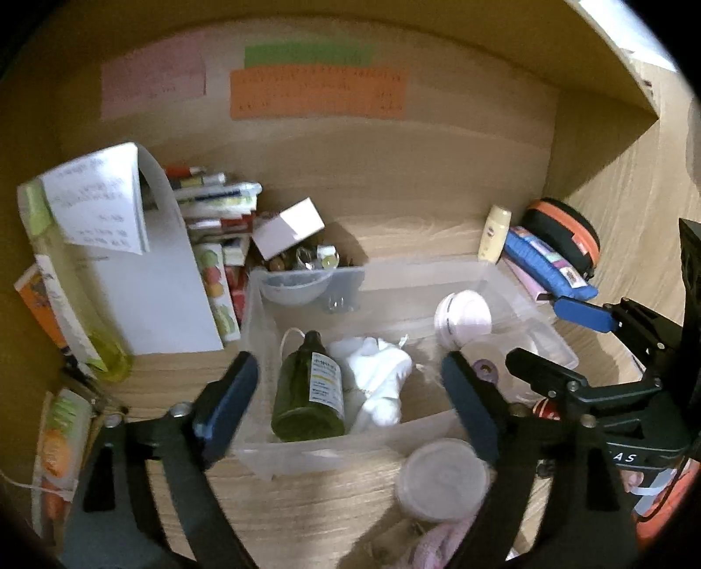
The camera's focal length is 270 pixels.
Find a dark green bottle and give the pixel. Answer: 306,394
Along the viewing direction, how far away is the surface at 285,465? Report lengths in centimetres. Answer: The camera is 13.7 centimetres from the surface at 285,465.
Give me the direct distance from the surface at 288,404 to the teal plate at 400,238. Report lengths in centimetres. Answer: I can't tell, because I don't see any teal plate.
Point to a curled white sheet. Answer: 149,280
